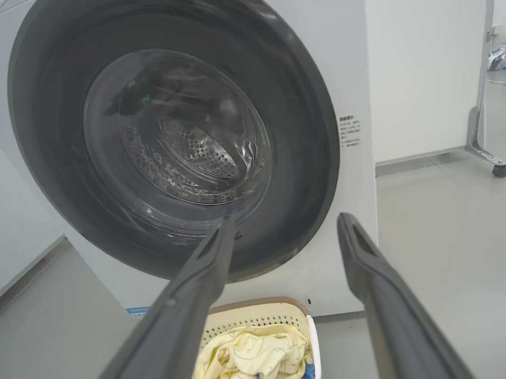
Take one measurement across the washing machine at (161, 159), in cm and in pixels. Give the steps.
Actual span ≈ 55.9 cm
Edge pixels: (9, 159), (372, 159)
Span in the image = 372 - 9 = 363 px
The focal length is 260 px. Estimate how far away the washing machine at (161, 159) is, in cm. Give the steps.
Distance = focal length · actual span / span in the image = 260 · 55.9 / 363 = 40.0 cm
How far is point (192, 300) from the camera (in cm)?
7.0
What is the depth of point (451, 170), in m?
1.025
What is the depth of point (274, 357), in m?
0.438
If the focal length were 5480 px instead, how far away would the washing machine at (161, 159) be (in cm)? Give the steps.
Distance = focal length · actual span / span in the image = 5480 · 55.9 / 363 = 843.9 cm
